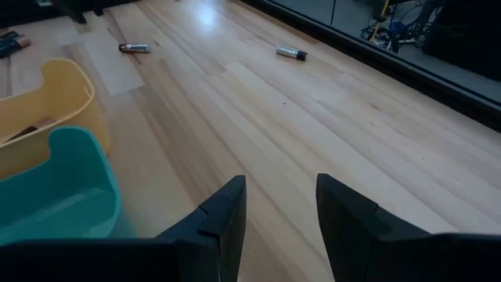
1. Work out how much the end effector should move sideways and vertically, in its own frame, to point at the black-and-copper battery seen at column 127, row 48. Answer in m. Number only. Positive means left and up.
(0.187, 0.054)
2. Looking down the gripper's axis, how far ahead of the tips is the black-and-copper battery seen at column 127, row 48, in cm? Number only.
28.7
